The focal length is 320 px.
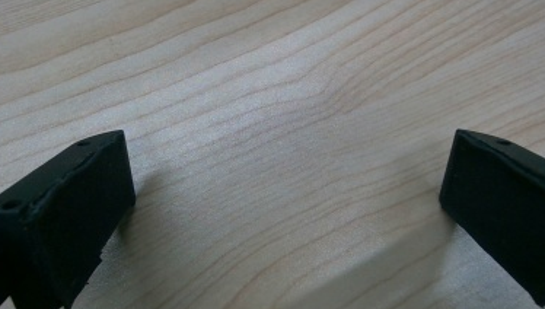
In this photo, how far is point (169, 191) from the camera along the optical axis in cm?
9.7

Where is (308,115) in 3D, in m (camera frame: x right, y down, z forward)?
(0.012, -0.013, 0.108)

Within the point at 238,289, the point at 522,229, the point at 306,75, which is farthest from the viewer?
the point at 306,75

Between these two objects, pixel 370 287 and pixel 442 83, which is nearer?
pixel 370 287

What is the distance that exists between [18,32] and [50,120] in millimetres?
43

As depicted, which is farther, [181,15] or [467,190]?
[181,15]

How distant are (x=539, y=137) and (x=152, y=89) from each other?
0.13m

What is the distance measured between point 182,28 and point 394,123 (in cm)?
8.5

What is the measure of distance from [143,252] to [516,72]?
0.14 meters

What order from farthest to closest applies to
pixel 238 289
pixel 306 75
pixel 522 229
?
pixel 306 75, pixel 238 289, pixel 522 229

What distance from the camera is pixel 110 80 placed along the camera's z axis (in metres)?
0.11

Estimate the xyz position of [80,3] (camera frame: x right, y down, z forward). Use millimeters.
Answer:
(-76, -60, 123)

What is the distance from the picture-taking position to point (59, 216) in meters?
0.06

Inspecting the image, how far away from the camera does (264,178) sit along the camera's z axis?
0.10 m

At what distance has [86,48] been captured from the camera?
0.12m

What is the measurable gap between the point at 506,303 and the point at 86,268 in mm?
107

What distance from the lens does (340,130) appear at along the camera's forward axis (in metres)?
0.11

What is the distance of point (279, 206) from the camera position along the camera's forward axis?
0.10 meters

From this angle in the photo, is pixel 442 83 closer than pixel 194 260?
No

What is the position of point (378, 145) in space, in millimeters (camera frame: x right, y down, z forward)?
(35, -3, 105)

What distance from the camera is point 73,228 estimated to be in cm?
6.2

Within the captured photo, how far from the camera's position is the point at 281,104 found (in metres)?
0.11

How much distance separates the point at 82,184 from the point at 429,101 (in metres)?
0.11
